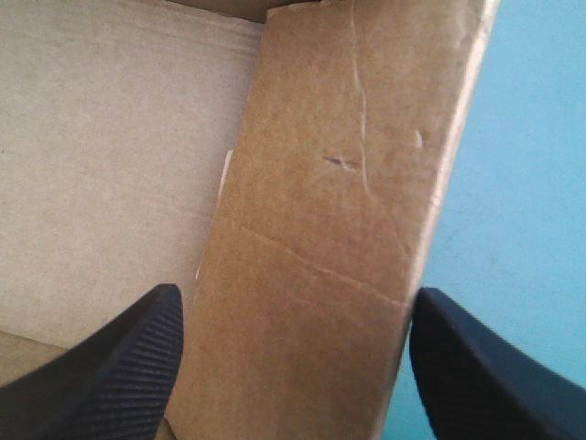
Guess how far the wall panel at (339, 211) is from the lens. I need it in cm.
13.4 cm.

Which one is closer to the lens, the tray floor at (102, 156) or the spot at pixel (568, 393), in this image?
The spot at pixel (568, 393).

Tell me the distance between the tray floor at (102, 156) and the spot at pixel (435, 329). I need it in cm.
17.8 cm.

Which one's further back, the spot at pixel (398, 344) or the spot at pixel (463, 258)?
The spot at pixel (463, 258).

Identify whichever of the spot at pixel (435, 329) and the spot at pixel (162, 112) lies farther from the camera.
The spot at pixel (162, 112).

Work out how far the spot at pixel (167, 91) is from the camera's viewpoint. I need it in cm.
21.8 cm.

